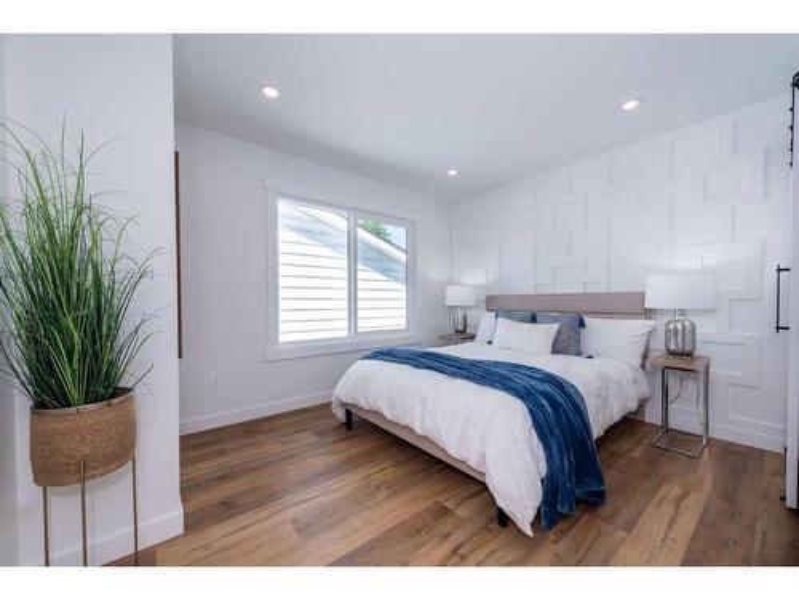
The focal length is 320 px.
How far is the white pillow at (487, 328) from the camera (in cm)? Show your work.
Endpoints: (489, 311), (483, 343)
Real span ≈ 37.8 cm
Apparent span = √((489 − 483)² + (343 − 311)²) = 33 px
Distance from the camera = focal length × real span ÷ apparent span = 320 × 37.8 ÷ 33 = 366.5 cm
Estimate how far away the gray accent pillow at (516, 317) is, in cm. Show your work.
Endpoints: (496, 315), (535, 317)
Real span ≈ 40.2 cm
Apparent span = √((535 − 496)² + (317 − 315)²) = 39 px
Distance from the camera = focal length × real span ÷ apparent span = 320 × 40.2 ÷ 39 = 329.8 cm
